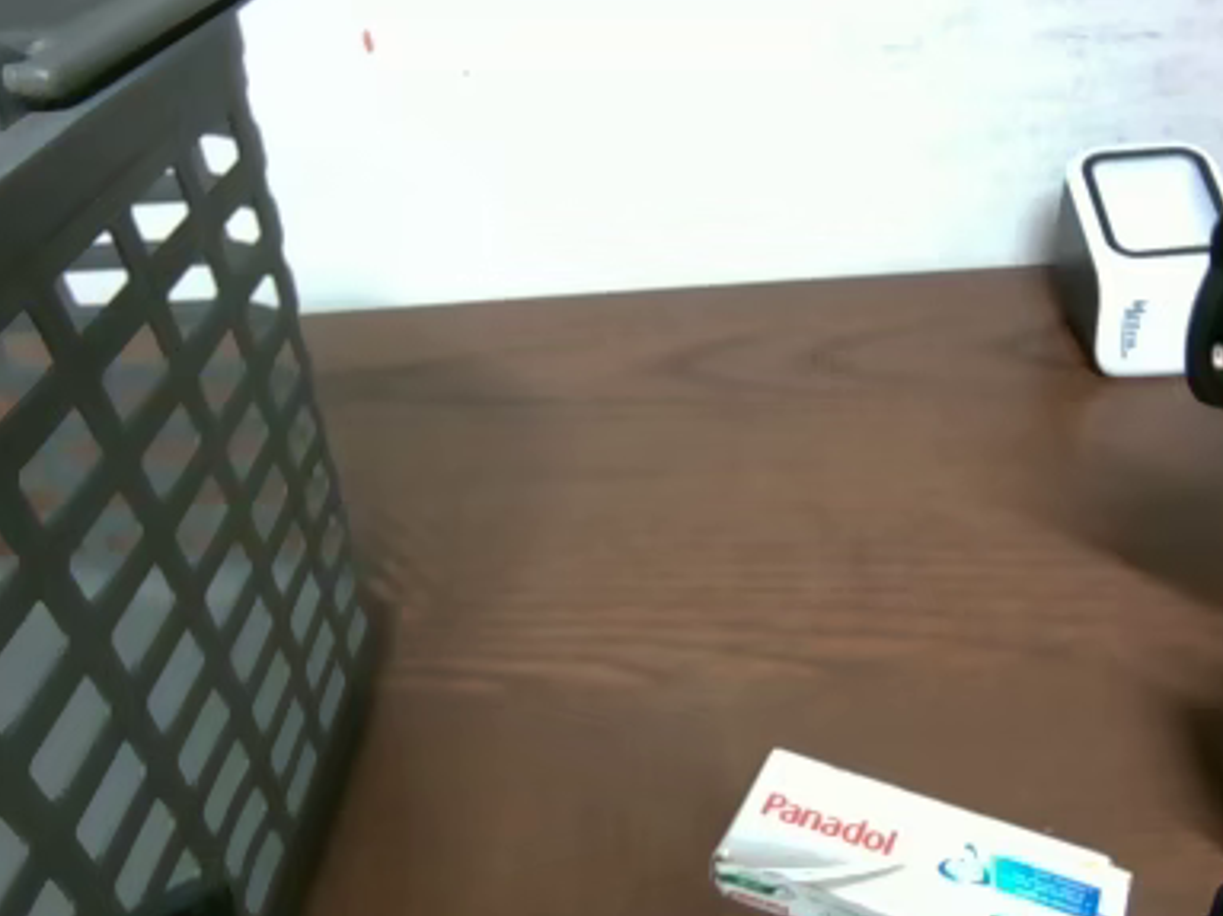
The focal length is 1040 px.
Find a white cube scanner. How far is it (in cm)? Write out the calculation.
Pixel: (1144, 196)
Opposite edges: (1106, 375), (1157, 144)
Apparent size = √((1157 - 1106)² + (375 - 144)²) = 237 px
Actual size ≈ 13.6 cm
Depth = focal length × actual size / apparent size = 1040 × 13.6 / 237 = 59.7 cm
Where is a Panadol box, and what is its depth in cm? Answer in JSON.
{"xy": [981, 901], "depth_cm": 32.7}
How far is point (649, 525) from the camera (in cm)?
50.5
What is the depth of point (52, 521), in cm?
20.9
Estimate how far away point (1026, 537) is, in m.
0.48
